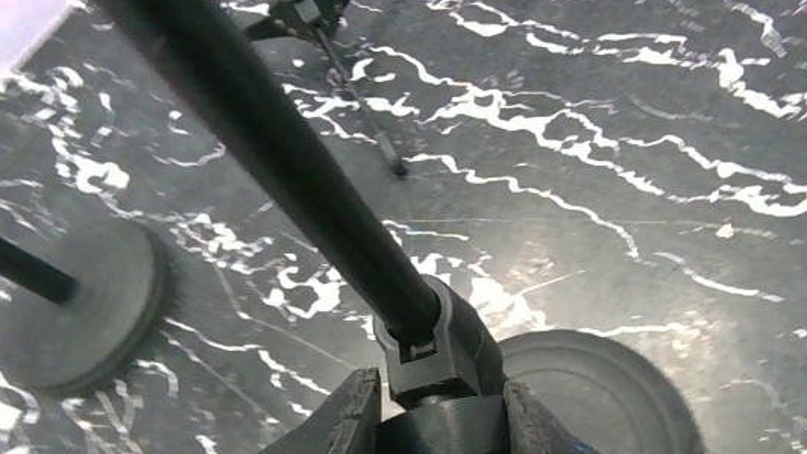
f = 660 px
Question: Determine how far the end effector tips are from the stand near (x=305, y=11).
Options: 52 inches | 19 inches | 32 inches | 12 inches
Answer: 12 inches

